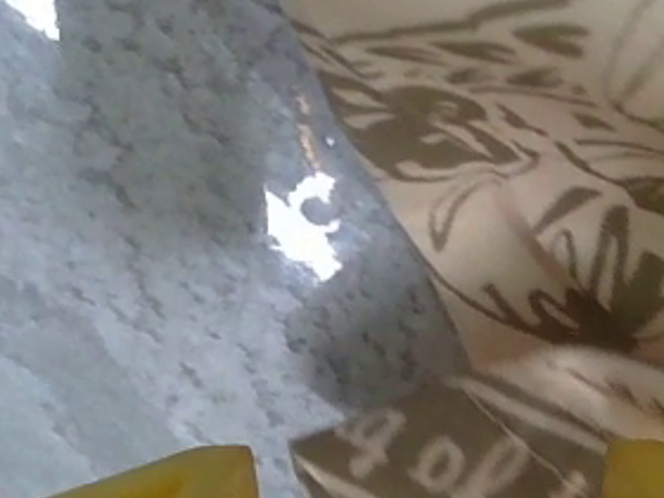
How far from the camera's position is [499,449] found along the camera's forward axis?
10.9cm

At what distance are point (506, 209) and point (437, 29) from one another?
2.8 centimetres

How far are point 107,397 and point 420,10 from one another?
6.7cm

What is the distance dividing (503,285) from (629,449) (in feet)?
0.091

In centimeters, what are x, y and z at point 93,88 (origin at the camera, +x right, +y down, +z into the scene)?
(-2.4, -1.6, 9.5)

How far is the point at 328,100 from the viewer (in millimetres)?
95

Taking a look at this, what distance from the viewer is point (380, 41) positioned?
8.6 centimetres

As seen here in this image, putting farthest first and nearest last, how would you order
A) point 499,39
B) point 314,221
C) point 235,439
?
point 235,439 > point 314,221 > point 499,39

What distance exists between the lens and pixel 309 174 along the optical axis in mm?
102

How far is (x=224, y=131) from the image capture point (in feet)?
0.322

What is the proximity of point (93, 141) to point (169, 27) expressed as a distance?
1.6 cm

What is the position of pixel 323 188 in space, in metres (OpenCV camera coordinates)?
(-0.001, -0.007, 0.103)

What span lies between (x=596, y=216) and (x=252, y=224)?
0.038 meters

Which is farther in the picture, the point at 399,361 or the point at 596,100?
the point at 399,361

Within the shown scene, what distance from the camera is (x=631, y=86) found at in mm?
78

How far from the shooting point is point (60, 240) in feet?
0.348

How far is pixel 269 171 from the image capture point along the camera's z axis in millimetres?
102

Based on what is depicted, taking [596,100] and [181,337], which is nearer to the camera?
[596,100]

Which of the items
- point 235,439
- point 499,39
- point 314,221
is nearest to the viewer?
point 499,39

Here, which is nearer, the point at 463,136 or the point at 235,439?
the point at 463,136

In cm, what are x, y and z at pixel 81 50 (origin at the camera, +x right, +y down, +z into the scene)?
(-2.4, -1.9, 9.2)

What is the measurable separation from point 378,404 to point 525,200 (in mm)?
37

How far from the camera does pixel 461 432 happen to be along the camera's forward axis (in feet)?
0.363
